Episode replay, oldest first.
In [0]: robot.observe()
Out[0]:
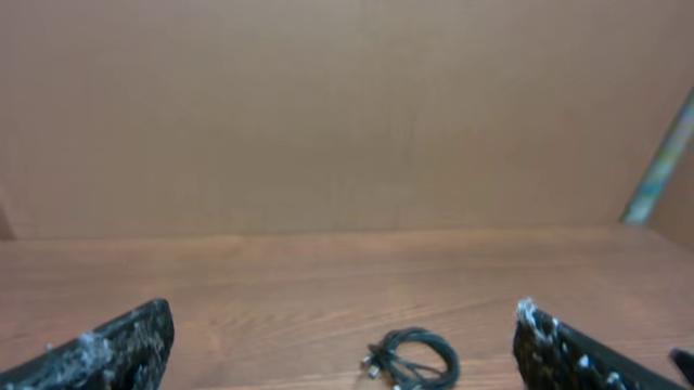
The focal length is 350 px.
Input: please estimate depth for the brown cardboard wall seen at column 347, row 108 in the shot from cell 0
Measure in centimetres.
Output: 71.1 centimeters
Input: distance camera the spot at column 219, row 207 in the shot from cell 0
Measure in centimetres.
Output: 74.8 centimeters
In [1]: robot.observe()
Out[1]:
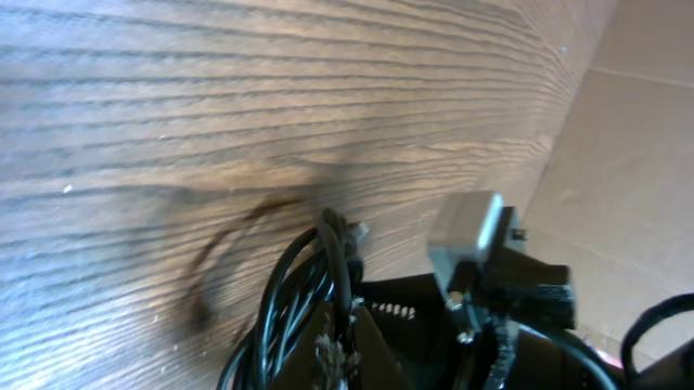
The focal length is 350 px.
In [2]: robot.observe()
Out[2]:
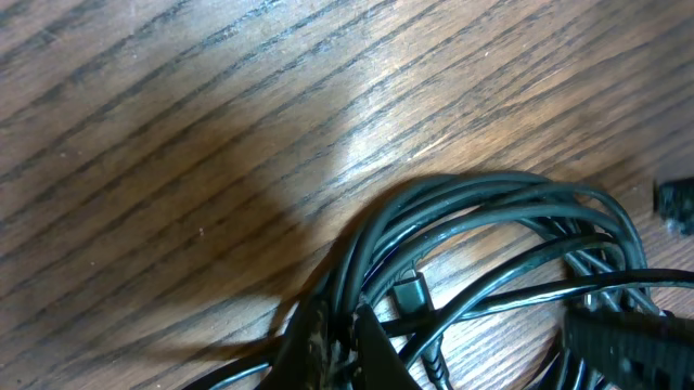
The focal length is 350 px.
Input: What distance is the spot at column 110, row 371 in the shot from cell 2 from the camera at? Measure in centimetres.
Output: 9.4 centimeters
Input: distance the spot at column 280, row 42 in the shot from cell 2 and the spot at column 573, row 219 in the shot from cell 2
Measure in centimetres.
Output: 10.8 centimeters
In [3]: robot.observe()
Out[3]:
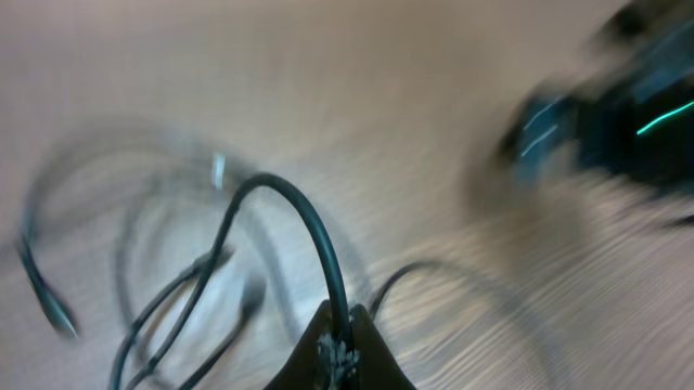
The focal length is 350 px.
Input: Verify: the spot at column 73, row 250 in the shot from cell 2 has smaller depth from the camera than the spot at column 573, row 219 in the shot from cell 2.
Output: yep
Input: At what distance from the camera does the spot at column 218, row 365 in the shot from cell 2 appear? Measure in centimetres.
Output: 10.2 centimeters
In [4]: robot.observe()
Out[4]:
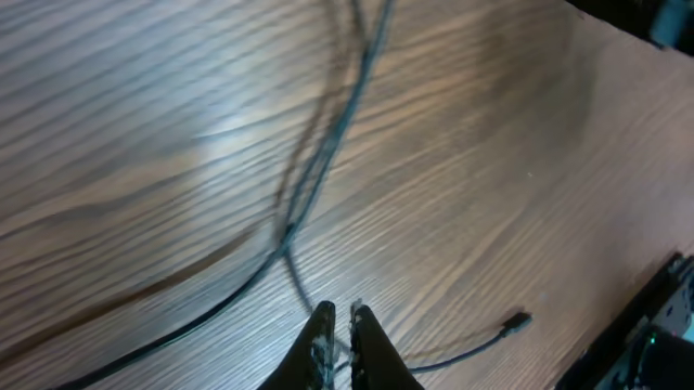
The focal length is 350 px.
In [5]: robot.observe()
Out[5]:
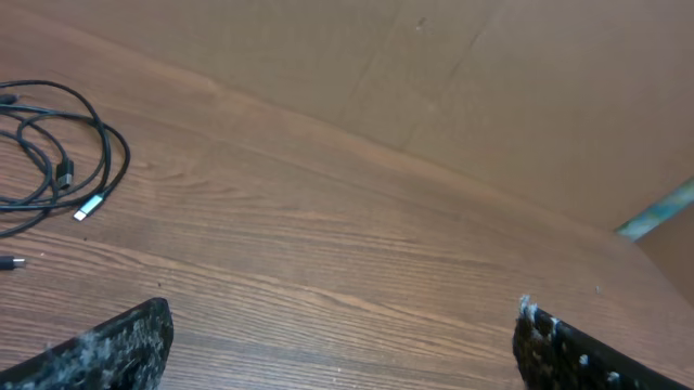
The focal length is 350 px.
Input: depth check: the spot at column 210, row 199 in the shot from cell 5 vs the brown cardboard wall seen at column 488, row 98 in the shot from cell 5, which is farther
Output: the brown cardboard wall seen at column 488, row 98 in the shot from cell 5
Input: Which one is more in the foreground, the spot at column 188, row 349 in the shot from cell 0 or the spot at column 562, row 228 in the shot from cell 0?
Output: the spot at column 188, row 349 in the shot from cell 0
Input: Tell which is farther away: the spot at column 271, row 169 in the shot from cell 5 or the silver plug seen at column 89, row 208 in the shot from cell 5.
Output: the spot at column 271, row 169 in the shot from cell 5
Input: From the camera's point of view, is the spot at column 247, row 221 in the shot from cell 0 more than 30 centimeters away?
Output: yep
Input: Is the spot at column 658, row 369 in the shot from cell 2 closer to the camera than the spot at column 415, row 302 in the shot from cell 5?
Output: yep
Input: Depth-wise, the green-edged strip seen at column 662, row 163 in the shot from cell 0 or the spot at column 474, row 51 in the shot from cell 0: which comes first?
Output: the spot at column 474, row 51 in the shot from cell 0
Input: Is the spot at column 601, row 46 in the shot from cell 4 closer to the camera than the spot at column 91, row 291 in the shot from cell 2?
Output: nope
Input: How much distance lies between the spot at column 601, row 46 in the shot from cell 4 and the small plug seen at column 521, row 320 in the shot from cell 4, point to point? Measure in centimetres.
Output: 26.4 centimeters
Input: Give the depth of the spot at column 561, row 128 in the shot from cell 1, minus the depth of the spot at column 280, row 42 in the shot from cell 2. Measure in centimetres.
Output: 70.5 centimeters
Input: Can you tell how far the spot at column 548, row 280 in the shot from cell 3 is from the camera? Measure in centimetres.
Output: 34.1 centimeters
